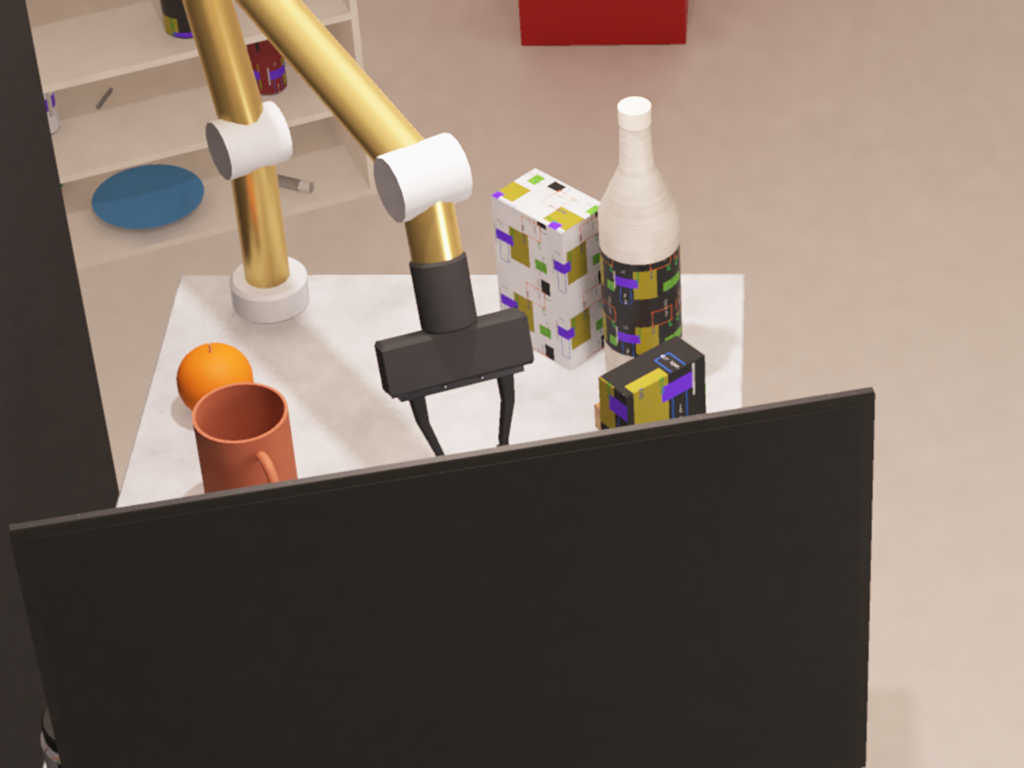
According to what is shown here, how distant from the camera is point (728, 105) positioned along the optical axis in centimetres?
455.0

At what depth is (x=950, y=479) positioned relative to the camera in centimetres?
380.9

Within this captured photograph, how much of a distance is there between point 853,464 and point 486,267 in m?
2.244

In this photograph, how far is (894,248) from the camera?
422.3 centimetres

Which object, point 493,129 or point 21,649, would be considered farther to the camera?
point 493,129

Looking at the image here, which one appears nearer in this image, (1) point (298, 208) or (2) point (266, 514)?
(2) point (266, 514)

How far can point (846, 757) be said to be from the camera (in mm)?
2216

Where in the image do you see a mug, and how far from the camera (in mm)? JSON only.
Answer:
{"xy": [243, 437], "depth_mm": 2671}

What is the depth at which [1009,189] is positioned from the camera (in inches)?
170.22

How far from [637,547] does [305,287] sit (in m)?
0.914

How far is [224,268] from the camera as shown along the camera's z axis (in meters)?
4.285

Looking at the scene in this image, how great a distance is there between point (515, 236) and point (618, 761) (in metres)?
0.718

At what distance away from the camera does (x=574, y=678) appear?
211.2 centimetres

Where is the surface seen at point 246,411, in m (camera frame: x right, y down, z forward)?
(-0.246, 0.025, 2.652)

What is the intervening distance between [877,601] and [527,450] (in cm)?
173.8

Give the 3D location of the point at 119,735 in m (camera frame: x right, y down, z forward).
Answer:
(-0.284, 0.254, 2.066)

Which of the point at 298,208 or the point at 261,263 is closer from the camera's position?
the point at 261,263

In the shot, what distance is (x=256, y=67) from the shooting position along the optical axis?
4.307 metres
